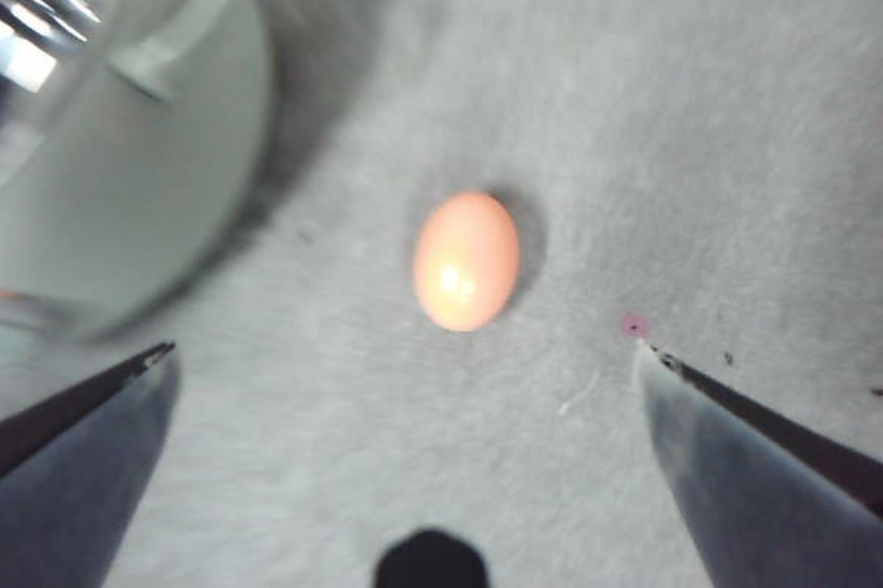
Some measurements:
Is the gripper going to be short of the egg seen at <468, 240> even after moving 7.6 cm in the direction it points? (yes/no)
yes

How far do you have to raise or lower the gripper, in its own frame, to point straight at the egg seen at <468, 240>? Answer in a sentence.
It's 2.8 cm down.

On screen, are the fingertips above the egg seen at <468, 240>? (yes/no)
No.

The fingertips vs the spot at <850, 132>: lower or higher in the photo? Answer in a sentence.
In the photo, the fingertips appear lower than the spot at <850, 132>.

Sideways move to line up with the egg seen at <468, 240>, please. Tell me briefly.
Roughly 1.9 cm right.

